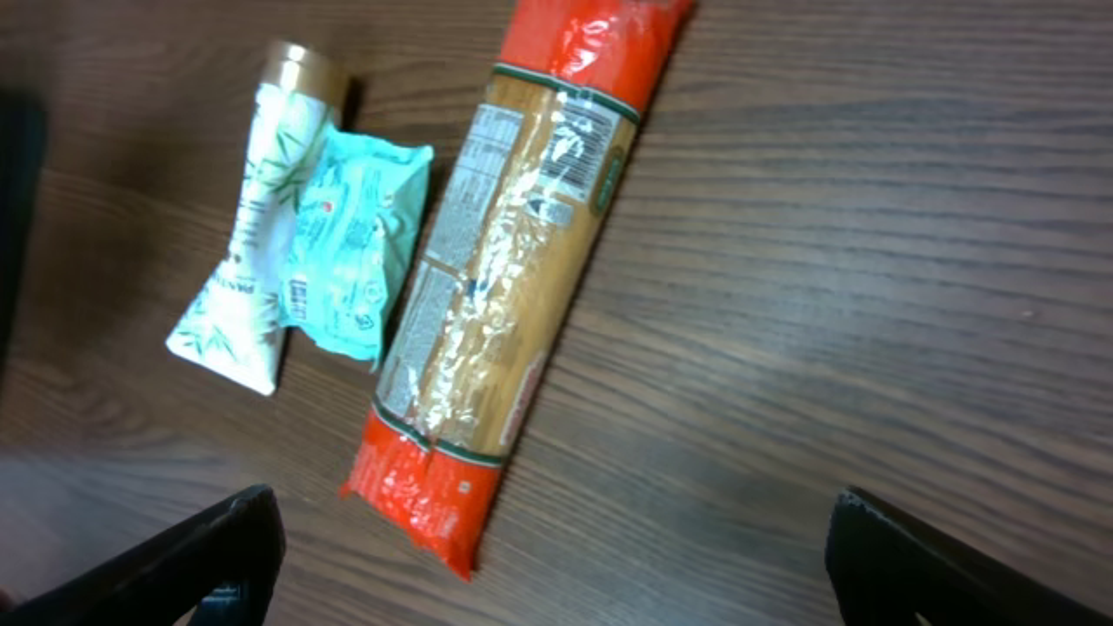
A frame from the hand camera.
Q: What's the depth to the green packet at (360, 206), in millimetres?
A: roughly 318 millimetres
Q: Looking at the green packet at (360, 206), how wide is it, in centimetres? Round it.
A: roughly 7 centimetres
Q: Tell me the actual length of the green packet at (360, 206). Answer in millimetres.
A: roughly 128 millimetres
